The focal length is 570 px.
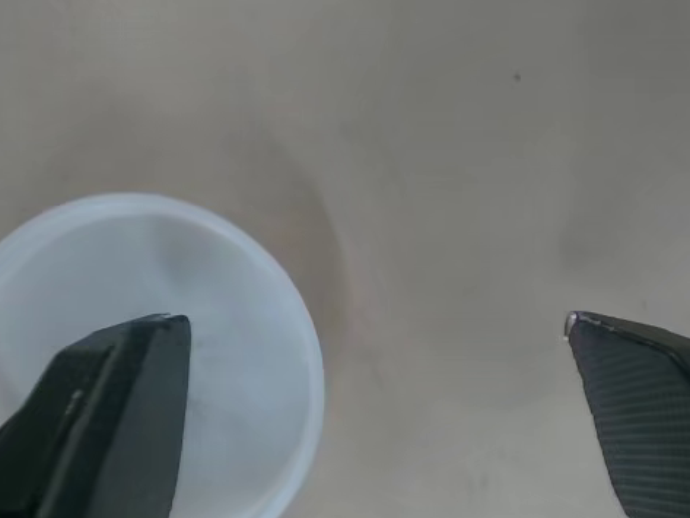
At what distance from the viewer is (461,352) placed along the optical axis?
11.0cm

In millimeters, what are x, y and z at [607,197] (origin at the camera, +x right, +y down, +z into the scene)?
(49, -11, 110)

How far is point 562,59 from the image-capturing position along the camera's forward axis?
0.11 metres

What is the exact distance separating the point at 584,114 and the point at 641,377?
0.174 ft

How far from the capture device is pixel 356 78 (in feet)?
0.36

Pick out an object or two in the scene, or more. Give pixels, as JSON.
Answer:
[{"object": "translucent lid", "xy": [248, 307]}]

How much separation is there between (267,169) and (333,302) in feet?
0.09

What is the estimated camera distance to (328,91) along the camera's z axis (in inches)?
4.31

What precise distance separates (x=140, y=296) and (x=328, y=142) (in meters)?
0.04

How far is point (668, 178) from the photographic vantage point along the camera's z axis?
11.0cm

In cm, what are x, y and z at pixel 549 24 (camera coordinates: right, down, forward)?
(3.8, -4.4, 10.9)

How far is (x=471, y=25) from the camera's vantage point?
10.9 cm

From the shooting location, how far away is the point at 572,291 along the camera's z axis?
0.362 ft

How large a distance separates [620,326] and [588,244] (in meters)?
0.03

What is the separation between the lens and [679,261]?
0.11 metres
